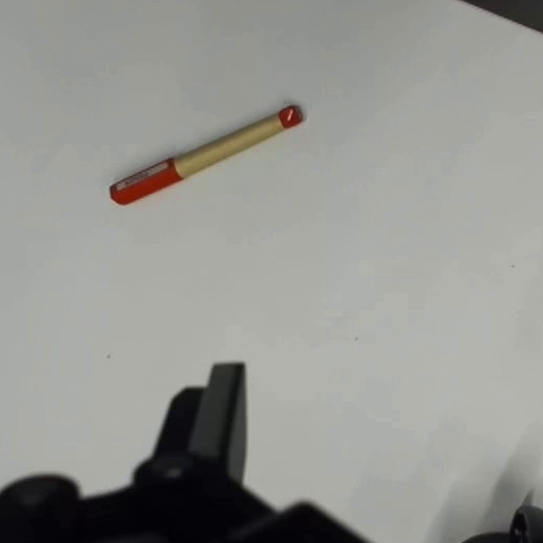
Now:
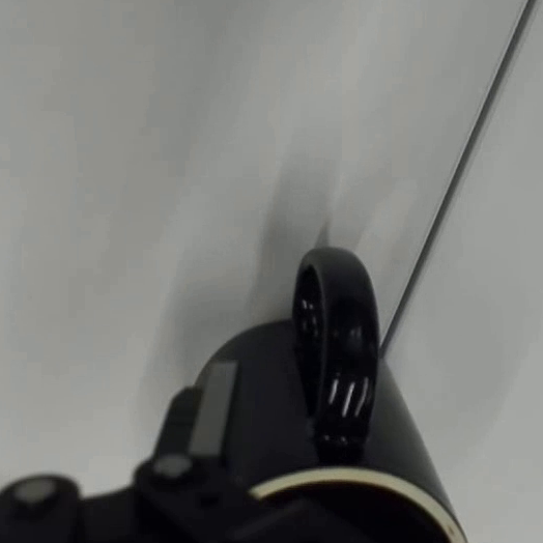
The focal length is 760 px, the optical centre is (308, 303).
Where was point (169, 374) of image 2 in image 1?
[440, 538]
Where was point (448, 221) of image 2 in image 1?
out of view
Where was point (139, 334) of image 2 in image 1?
[428, 514]
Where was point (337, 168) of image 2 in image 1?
out of view
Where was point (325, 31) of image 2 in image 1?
out of view
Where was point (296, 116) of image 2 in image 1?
[532, 416]
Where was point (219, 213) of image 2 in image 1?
[482, 459]
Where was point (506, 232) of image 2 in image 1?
out of view
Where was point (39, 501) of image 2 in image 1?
on the gripper
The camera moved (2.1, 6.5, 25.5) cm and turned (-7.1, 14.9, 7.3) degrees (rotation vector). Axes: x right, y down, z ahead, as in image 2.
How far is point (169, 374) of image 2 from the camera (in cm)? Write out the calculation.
In image 1: (440, 538)
Lens distortion: small
Corrected for the turn = (440, 538) rotated by (7.1, -14.9, -7.3) degrees = (262, 430)
Disparity in x = 262 - 169 = 93 px
Pixels from centre = 262 - 308 = -46 px
Depth = (focal length * move right - pixels from centre * move ahead) / disparity = (760 * 2.1 - (-46) * 25.5) / 93 = (1596 - (-1173)) / 93 = 2769 / 93 = 29.8 cm
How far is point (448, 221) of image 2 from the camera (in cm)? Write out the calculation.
In image 1: out of view, so can't triangulate
Depth ≈ 28.3 cm
